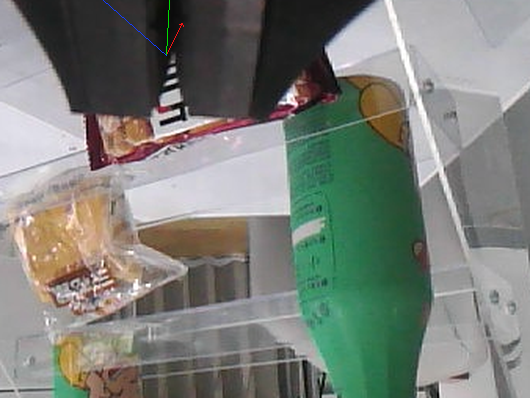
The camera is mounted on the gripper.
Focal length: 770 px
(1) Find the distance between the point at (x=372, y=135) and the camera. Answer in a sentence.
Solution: The camera sees the point at (x=372, y=135) at a depth of 39.3 cm.
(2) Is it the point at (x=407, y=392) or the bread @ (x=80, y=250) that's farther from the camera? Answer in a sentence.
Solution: Of the point at (x=407, y=392) and the bread @ (x=80, y=250), the one farther from the camera is the bread @ (x=80, y=250).
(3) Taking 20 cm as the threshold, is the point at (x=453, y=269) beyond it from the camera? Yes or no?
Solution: Yes
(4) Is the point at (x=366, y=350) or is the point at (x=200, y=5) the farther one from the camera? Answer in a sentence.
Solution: Between the point at (x=366, y=350) and the point at (x=200, y=5), the greater distance from the camera belongs to the point at (x=366, y=350).
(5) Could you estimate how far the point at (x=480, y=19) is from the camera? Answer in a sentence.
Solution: From the look of it, the point at (x=480, y=19) is 57.2 cm from the camera.
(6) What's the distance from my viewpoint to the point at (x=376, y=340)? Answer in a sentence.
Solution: The point at (x=376, y=340) is at a depth of 37.0 cm.
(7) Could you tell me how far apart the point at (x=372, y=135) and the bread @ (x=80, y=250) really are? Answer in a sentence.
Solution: The straight-line distance between the point at (x=372, y=135) and the bread @ (x=80, y=250) is 20.3 cm.
